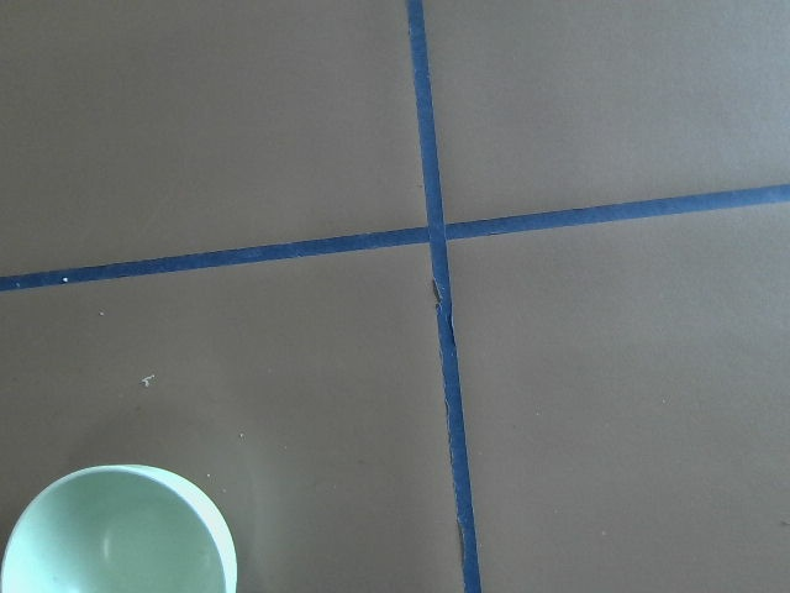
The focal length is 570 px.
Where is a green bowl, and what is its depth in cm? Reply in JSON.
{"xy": [111, 528], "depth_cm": 36.5}
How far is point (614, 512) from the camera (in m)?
0.344
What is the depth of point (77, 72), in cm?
39.1
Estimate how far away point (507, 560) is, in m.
0.350
